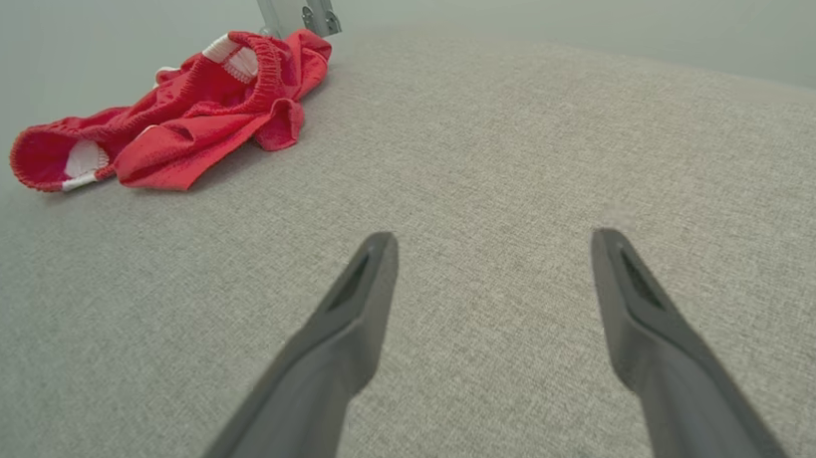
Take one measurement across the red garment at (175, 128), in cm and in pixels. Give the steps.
True size ≈ 21.8 cm
Edges: (46, 190), (328, 56)
Apparent size = sqrt((328 - 46)^2 + (190 - 56)^2) = 312 px
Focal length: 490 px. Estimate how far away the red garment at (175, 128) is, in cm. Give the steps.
Distance = focal length * true size / apparent size = 490 * 21.8 / 312 = 34.2 cm
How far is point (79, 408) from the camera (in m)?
0.206
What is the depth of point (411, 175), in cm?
28.3
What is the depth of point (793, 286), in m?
0.192
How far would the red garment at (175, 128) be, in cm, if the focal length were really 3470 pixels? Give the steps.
Distance = focal length * true size / apparent size = 3470 * 21.8 / 312 = 242.5 cm
